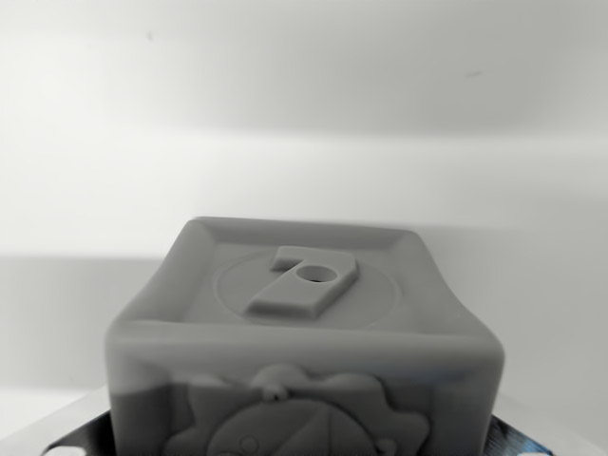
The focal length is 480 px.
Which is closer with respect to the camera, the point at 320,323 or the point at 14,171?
the point at 320,323

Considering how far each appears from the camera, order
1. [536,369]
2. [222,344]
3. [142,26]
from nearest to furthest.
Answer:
[222,344] → [142,26] → [536,369]

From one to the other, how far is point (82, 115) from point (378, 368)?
0.084 metres

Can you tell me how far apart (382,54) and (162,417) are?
0.082m

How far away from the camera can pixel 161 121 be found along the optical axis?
0.107 metres

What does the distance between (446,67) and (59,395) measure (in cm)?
12.6

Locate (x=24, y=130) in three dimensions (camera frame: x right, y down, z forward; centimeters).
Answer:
(-6.4, -2.2, 10.8)

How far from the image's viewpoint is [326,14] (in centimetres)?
10.1

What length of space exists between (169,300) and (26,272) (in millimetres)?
61

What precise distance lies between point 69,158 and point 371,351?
0.083m

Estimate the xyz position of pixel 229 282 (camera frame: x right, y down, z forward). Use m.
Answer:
(-0.015, 0.010, 0.088)

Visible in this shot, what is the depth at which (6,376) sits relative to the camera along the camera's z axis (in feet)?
0.415

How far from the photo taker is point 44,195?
0.112 metres

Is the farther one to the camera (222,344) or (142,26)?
(142,26)

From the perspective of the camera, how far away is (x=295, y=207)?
0.371 ft

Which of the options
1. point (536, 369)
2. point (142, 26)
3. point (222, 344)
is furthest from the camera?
point (536, 369)

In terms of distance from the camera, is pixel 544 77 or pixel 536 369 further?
pixel 536 369

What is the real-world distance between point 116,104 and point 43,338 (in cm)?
6.3

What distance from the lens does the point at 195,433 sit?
7.3 cm

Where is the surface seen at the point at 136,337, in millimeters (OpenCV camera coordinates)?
(-25, 15, 68)

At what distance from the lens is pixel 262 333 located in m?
0.070

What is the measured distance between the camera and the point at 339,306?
8.4 cm

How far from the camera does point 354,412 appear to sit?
0.234 feet
